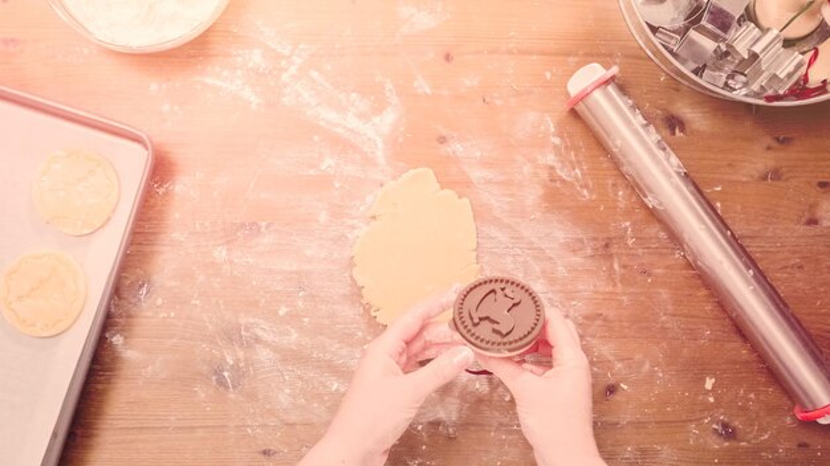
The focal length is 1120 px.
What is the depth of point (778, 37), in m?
1.03
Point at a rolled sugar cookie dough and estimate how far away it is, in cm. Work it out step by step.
Position in the image: (414, 245)
Edges: (378, 321), (440, 187)
Size in the image = √((440 − 378)² + (321 − 187)²) = 148 px
Real size ≈ 14.0 cm
Depth = focal length × real size ÷ size in the image = 1120 × 14.0 ÷ 148 = 105.9 cm
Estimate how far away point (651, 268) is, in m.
1.07
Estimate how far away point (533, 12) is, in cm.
109.7
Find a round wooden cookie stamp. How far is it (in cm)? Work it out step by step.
Position in the image: (499, 317)
Edges: (454, 307), (544, 325)
Size in the image = √((544 − 454)² + (325 − 307)²) = 92 px
Real size ≈ 7.5 cm
Depth = focal length × real size ÷ size in the image = 1120 × 7.5 ÷ 92 = 91.3 cm
